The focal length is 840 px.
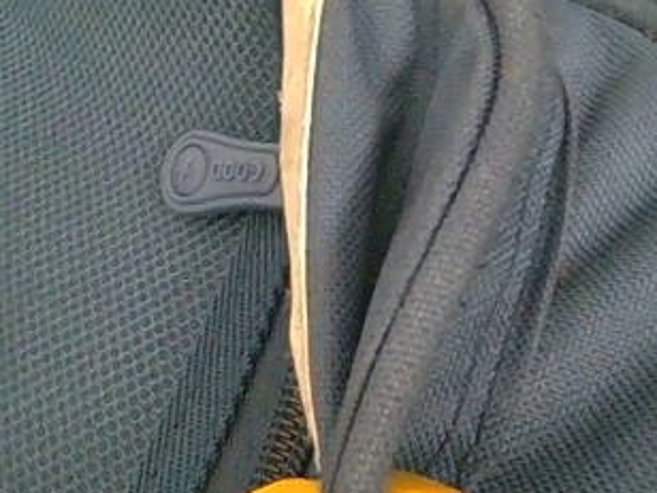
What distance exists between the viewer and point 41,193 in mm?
129

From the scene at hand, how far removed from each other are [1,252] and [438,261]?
0.07m

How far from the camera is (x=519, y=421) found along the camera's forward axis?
0.11m

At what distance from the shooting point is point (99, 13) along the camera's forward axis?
0.14 m

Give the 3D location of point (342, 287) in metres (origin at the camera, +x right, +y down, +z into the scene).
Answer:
(0.002, 0.005, 0.101)

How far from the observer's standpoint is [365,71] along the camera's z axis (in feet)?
0.35

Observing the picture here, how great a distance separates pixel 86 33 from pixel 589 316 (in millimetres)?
91

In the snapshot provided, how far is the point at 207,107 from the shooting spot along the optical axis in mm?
128

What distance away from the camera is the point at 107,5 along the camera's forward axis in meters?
0.14

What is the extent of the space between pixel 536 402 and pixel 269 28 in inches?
2.60

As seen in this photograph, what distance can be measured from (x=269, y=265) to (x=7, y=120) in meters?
0.05

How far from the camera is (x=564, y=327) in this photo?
11.5cm

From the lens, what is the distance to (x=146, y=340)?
4.72 inches

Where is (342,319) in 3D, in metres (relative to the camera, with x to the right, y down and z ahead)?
(0.002, 0.008, 0.099)

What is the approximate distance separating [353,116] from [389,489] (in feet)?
0.15

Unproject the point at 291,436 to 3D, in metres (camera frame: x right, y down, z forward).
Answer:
(-0.005, 0.025, 0.114)

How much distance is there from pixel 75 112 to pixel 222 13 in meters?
0.03

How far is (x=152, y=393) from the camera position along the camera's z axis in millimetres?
118
